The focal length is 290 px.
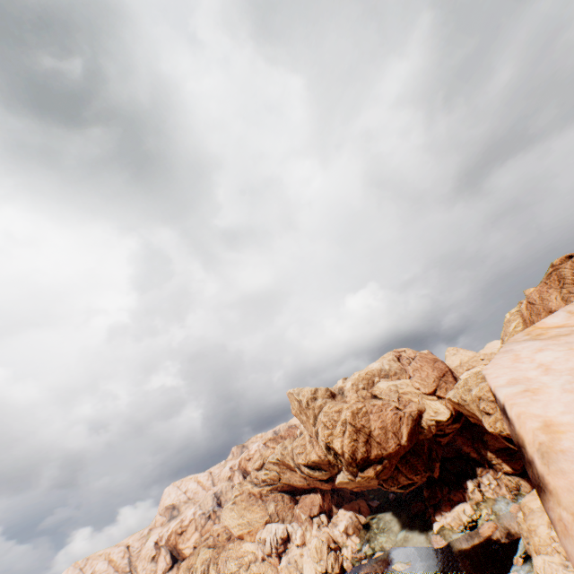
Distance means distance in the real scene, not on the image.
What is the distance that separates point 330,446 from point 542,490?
7395 centimetres

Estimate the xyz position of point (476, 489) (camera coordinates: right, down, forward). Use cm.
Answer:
(4701, 5012, 7112)

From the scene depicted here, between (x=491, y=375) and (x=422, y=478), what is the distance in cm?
8620

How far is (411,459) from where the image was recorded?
2803 inches

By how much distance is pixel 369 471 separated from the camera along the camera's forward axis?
215ft

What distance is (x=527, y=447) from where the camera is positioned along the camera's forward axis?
14.9ft

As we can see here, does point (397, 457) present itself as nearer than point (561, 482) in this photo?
No

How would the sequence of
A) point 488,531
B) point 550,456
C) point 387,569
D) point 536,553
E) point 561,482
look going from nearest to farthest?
point 561,482 → point 550,456 → point 536,553 → point 488,531 → point 387,569

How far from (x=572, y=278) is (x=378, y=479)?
59.1 metres

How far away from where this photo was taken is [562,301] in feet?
171

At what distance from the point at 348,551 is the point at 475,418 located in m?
50.2

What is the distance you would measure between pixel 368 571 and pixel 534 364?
91176 millimetres

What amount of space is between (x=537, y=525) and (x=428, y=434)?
97.8ft

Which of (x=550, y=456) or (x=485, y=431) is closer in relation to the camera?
(x=550, y=456)

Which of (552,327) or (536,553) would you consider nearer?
(552,327)

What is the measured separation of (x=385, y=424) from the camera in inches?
2635

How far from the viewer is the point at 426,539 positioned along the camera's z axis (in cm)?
6838

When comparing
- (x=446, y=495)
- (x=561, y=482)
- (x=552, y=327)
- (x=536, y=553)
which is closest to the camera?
(x=561, y=482)

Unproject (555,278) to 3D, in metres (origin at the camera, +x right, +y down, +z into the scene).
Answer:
(51.68, -1.64, 55.22)

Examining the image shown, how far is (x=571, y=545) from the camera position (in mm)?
3541

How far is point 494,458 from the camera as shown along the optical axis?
244 feet

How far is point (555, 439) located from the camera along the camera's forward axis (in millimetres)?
4211

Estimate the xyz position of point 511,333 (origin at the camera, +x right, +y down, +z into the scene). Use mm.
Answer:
(47947, 9857, 61250)
